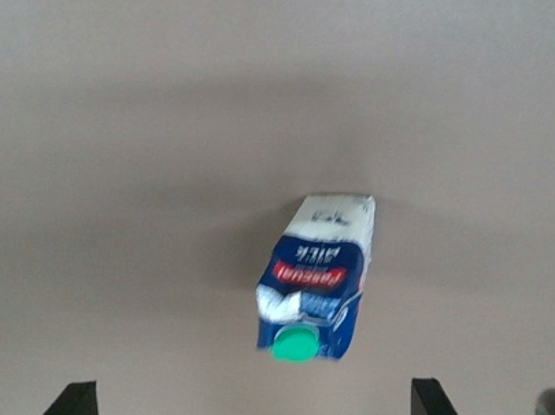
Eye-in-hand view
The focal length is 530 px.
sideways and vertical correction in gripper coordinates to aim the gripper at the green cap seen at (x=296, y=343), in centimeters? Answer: 1.7 cm right, 6.7 cm down
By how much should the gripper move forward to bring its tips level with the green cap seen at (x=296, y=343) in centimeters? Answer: 19.9 cm
